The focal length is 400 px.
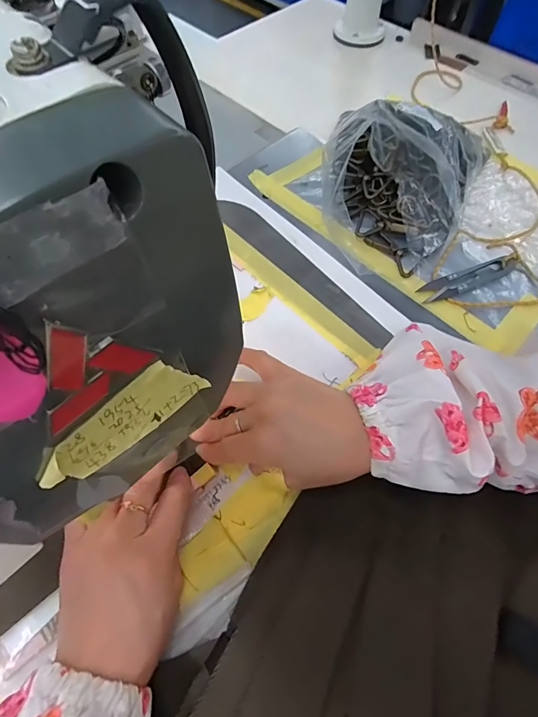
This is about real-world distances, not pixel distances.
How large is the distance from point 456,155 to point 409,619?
413 mm

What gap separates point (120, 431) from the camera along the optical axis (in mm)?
131

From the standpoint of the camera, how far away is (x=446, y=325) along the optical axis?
360 mm

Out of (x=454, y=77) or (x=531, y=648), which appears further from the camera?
(x=454, y=77)

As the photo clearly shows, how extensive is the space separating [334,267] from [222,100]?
31.1cm

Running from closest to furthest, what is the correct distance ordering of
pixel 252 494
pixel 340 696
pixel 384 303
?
pixel 340 696, pixel 252 494, pixel 384 303

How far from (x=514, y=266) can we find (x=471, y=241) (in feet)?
0.156

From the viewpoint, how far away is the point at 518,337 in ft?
1.154

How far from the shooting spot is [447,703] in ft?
0.597

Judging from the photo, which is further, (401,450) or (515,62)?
(515,62)

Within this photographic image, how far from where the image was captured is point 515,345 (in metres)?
0.349

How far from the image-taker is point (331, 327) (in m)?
0.354

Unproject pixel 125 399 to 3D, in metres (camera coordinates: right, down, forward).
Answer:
(-0.045, 0.013, 0.124)

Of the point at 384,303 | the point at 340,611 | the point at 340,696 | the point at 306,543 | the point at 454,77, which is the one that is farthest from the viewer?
the point at 454,77

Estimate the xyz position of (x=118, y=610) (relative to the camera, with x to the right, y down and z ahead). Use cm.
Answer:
(-8.0, 13.4, 21.5)

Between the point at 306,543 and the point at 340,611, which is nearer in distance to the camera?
the point at 340,611

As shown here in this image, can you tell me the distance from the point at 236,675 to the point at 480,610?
129 mm

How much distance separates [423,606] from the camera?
208mm

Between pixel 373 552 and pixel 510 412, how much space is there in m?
0.116

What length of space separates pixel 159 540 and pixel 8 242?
20.2 cm

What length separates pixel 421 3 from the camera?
202.1 cm

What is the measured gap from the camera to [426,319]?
362 millimetres

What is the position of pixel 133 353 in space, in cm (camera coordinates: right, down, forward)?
(-3.9, -0.1, 11.4)
